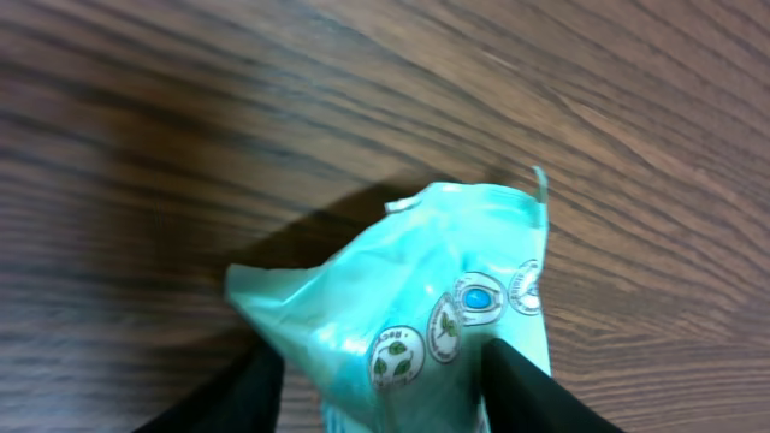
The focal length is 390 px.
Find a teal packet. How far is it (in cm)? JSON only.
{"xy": [380, 319], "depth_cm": 8.0}
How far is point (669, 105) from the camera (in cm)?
14.2
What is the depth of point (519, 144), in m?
0.115
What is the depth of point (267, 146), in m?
0.086
